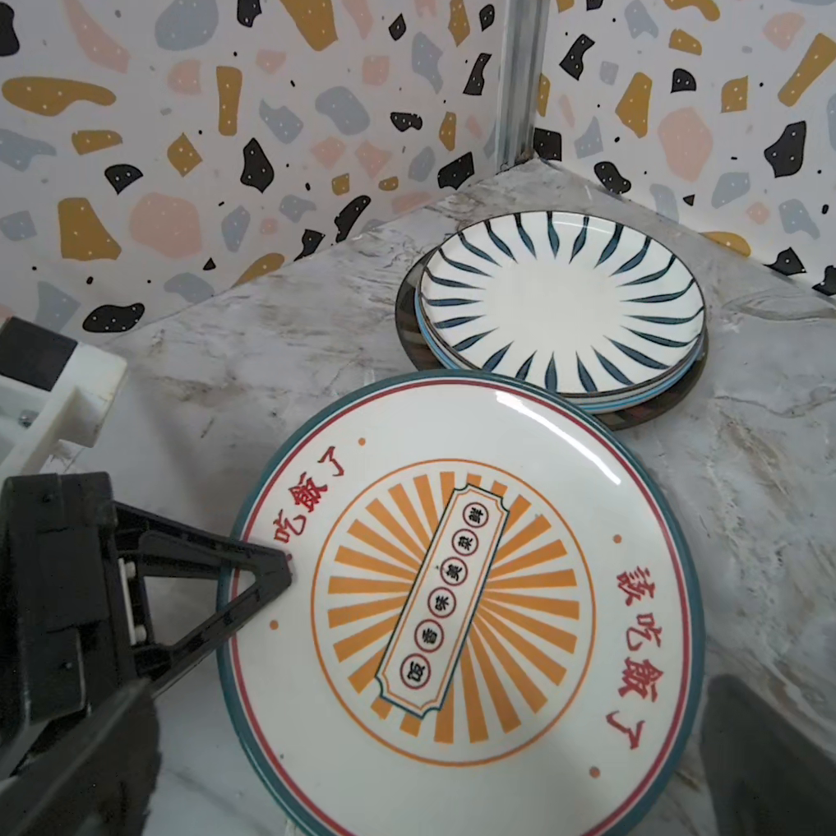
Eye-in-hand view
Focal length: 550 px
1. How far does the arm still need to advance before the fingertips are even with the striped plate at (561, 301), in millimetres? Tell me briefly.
332 millimeters.
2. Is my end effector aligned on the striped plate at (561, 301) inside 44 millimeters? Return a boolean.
False
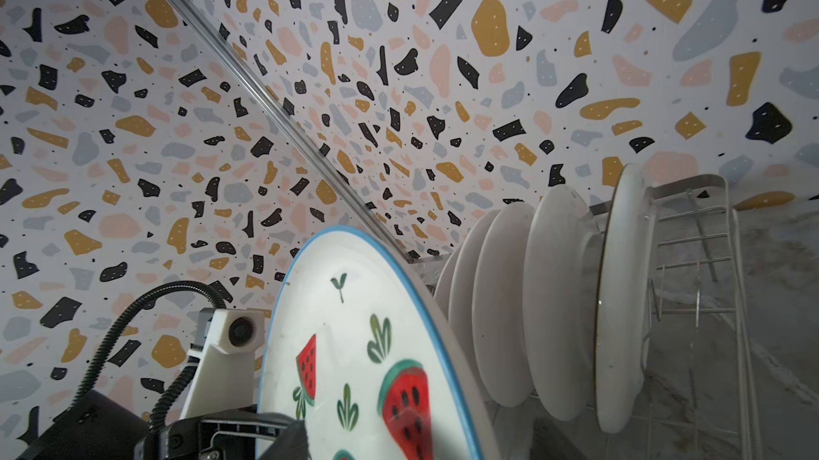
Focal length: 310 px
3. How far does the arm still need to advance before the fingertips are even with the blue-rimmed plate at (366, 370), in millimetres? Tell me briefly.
35 millimeters.
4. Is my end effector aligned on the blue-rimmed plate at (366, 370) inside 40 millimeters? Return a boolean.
True
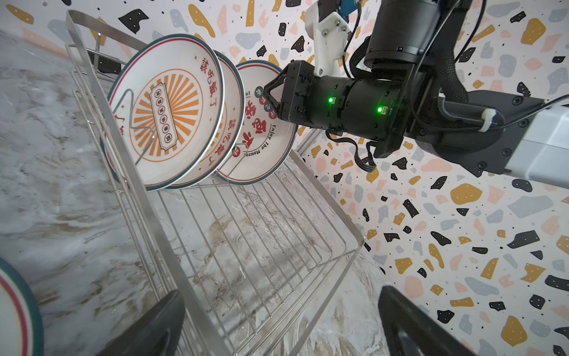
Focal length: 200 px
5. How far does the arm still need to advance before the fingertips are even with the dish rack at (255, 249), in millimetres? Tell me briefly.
191 millimeters.
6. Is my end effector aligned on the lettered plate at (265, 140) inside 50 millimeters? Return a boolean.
True
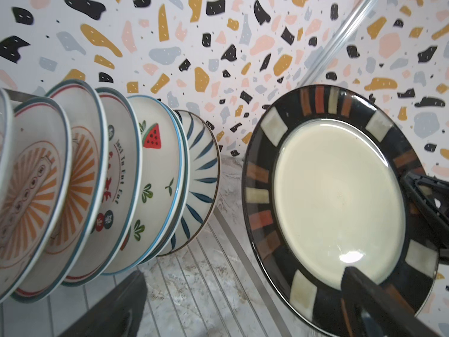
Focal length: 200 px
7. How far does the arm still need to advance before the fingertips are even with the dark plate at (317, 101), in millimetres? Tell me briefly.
155 millimeters.
